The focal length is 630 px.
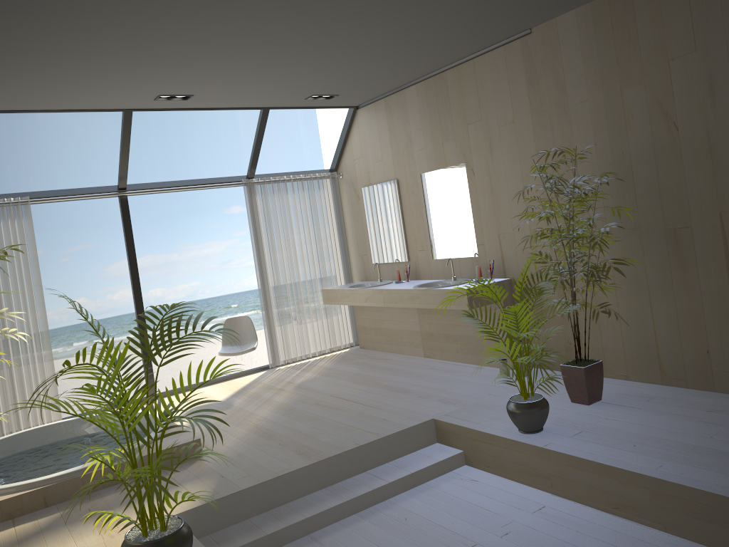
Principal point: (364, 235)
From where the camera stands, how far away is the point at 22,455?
4891 millimetres

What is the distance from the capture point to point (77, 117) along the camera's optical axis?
615 inches

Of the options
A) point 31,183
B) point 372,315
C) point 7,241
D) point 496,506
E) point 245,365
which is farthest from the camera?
point 245,365

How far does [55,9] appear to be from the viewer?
3.32 m

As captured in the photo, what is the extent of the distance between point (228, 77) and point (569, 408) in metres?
3.58

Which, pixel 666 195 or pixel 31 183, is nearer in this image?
pixel 666 195

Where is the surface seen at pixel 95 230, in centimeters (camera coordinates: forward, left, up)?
(1567, 668, 13)

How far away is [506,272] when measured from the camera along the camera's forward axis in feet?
18.1

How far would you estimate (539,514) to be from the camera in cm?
337

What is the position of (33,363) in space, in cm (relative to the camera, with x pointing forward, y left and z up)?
(561, 294, -114)

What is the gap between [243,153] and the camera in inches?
674

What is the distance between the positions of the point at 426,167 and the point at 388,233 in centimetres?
97

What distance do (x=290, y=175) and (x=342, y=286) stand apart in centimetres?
142

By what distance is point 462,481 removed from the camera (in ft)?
12.9

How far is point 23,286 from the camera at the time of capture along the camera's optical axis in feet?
18.3

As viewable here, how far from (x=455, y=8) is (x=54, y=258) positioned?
1376 centimetres

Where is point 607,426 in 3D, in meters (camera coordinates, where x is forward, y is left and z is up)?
(3.77, -1.45, -1.14)

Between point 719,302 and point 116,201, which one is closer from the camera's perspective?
point 719,302

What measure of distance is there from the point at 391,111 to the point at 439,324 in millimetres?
2249

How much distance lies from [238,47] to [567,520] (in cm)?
357

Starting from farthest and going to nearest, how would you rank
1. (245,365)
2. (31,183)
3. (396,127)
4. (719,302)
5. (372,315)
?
(245,365) > (31,183) > (372,315) > (396,127) > (719,302)

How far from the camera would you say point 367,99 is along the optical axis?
22.2 ft

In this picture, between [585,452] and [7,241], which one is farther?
[7,241]
